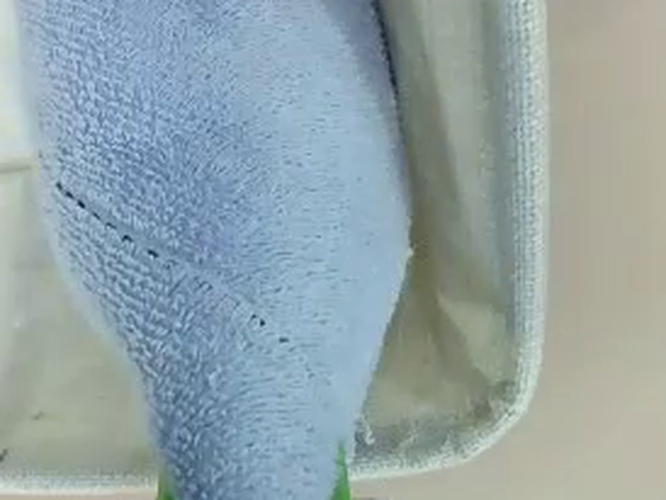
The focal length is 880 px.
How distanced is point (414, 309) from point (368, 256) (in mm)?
76

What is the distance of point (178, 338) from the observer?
0.120 m

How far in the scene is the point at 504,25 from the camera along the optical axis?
13.7 centimetres

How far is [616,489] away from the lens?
45.9 centimetres

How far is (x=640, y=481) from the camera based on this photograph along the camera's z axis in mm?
459

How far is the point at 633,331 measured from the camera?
1.244 feet

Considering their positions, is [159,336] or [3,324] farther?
[3,324]

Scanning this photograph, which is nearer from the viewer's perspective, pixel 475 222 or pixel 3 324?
pixel 475 222

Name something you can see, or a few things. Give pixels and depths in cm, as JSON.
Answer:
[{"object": "lavender-blue cone towel", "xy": [183, 122], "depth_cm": 12.7}]

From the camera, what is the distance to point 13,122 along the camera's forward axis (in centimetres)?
28.0

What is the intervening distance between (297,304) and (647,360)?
0.310m

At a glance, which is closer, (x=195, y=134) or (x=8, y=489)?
(x=195, y=134)

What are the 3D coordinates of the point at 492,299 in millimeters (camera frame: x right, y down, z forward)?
(33, 10, 180)

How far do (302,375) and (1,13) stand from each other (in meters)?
0.188

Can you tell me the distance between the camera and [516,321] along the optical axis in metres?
0.175

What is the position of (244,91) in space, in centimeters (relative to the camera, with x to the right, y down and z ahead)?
(-1.3, -2.4, 13.2)

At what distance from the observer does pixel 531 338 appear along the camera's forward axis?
0.576ft

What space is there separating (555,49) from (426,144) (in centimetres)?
12.7
